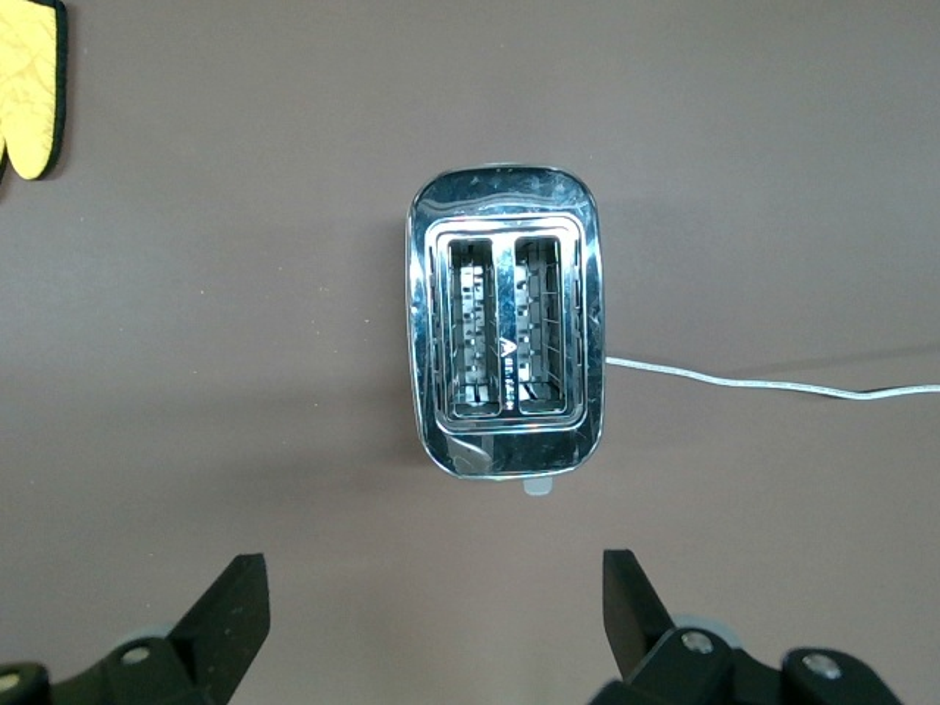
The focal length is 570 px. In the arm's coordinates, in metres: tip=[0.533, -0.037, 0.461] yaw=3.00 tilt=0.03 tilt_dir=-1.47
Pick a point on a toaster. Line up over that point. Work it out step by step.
Toaster: pixel (504, 341)
Spot straight below the gripper: (460, 394)
Gap right in the image: about 0.036 m
Gap up in the image: about 0.046 m
Image right, in the arm's axes = (cos(yaw), sin(yaw)) = (cos(3.00), sin(3.00)) = (-0.990, 0.141)
Image up, in the arm's axes = (-sin(yaw), cos(yaw)) = (-0.141, -0.990)
Move = gap right * image right + gap up * image up = 0.036 * (-0.990, 0.141) + 0.046 * (-0.141, -0.990) = (-0.042, -0.040) m
Target = tip + move = (0.533, -0.037) + (-0.042, -0.040) = (0.491, -0.077) m
Length of the move = sqrt((-0.042)^2 + (-0.040)^2) = 0.058 m
Lined up before the move (within 0.02 m)? 0.058 >= 0.02, so no
